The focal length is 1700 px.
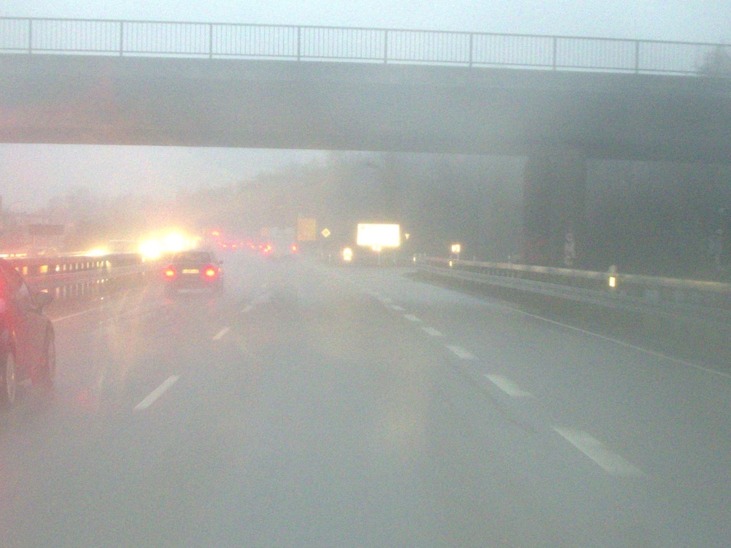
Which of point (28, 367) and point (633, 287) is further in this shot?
point (633, 287)

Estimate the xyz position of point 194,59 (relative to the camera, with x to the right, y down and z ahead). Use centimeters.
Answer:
(-470, -585, 4660)

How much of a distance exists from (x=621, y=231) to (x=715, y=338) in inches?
321

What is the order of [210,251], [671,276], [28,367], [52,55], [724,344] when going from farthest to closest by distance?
[210,251] → [52,55] → [671,276] → [724,344] → [28,367]

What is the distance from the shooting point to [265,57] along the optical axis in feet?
154

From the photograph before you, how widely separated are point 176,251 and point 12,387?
120 feet

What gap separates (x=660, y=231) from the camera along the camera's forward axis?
115 feet

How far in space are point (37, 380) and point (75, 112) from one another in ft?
116

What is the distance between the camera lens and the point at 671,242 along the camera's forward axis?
1383 inches

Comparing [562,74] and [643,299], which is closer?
[643,299]

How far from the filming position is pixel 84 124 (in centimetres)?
4838

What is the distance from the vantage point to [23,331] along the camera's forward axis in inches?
540

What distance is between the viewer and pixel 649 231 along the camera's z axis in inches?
1375

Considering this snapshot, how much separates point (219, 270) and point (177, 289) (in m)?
1.38

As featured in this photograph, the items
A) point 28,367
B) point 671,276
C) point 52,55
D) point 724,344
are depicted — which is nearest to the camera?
point 28,367

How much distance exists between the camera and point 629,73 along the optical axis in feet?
159

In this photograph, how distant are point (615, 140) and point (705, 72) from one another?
11.7ft

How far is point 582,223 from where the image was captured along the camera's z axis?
50957mm

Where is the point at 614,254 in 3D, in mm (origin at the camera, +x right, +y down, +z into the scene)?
(5154, -400, 35211)

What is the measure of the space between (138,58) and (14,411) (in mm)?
33395

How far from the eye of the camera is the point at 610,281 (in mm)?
35156

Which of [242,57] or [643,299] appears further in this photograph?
[242,57]

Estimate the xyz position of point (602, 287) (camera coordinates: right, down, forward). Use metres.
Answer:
(4.91, 0.29, 35.20)
